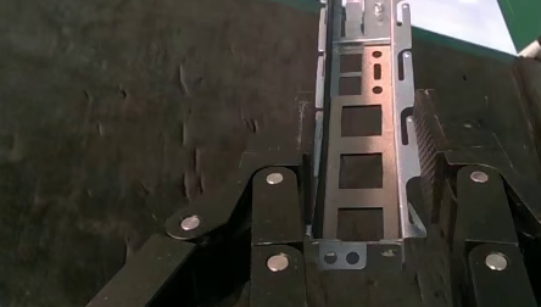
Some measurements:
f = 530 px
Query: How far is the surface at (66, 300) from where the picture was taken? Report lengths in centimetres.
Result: 16 centimetres.
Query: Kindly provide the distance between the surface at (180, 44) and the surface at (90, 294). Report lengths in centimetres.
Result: 10 centimetres or so.
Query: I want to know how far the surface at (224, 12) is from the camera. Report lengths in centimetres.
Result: About 23 centimetres.
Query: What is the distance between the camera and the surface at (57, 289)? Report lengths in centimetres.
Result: The depth is 16 centimetres.
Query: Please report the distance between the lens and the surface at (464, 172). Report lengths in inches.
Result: Roughly 5 inches.
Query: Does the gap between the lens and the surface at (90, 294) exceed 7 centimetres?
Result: yep
